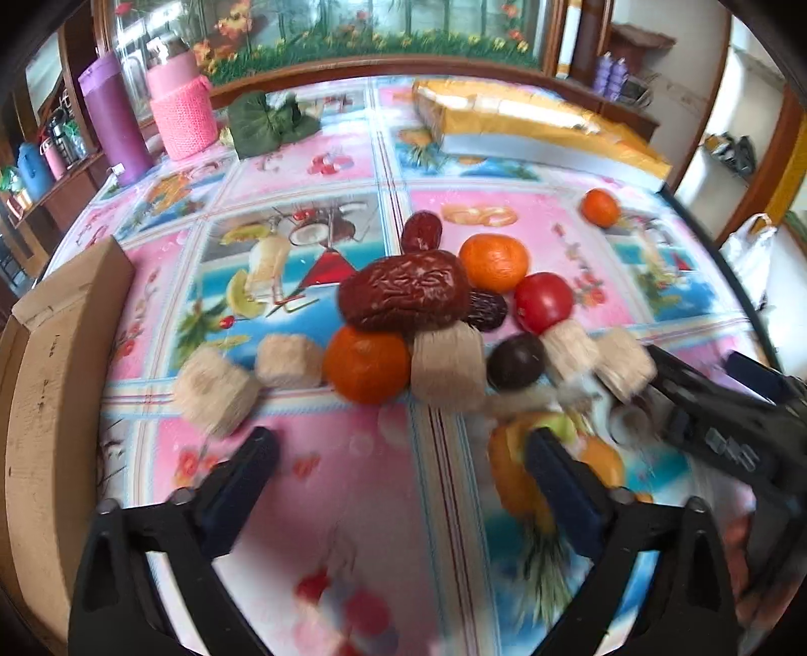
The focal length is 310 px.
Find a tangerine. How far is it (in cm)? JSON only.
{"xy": [367, 365], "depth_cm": 10.7}
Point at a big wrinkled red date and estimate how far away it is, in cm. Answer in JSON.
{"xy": [404, 293], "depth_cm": 9.3}
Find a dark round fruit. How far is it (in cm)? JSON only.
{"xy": [516, 361], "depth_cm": 11.6}
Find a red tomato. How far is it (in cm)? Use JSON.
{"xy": [543, 303], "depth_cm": 12.6}
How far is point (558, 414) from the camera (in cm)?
12.2
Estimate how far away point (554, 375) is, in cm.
12.1
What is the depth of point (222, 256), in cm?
17.1
